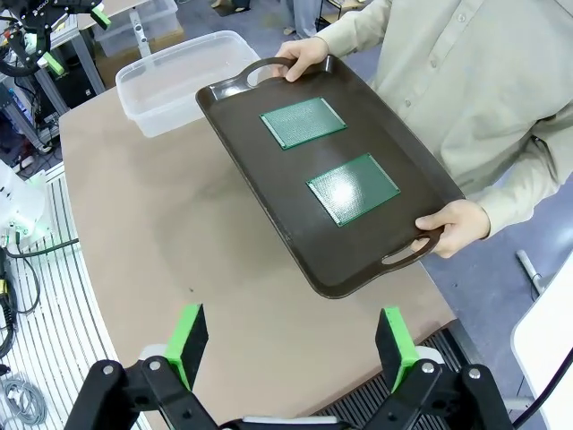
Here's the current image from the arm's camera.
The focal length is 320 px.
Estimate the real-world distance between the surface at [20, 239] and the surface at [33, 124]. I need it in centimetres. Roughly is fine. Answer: 135
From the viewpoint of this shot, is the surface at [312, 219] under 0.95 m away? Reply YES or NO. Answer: YES
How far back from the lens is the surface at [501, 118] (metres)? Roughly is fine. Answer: 0.39
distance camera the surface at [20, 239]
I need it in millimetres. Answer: 683
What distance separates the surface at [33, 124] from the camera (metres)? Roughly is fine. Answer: 1.51
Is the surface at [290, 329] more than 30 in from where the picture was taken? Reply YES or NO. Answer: NO
